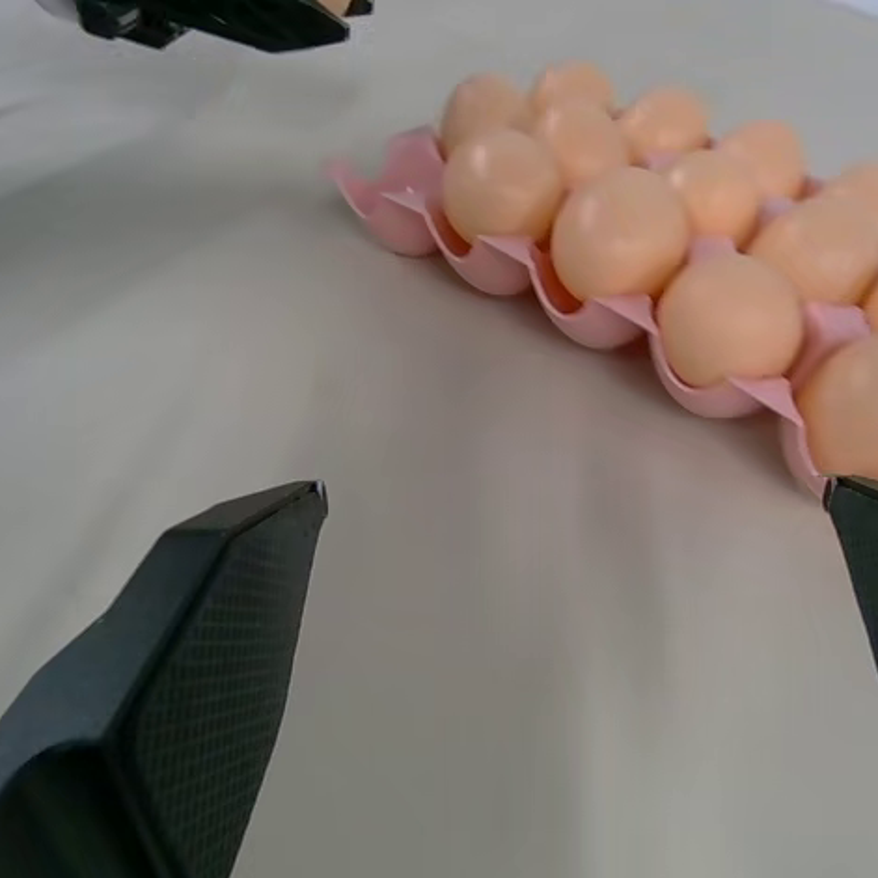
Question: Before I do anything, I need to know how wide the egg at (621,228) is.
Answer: approximately 4.1 cm

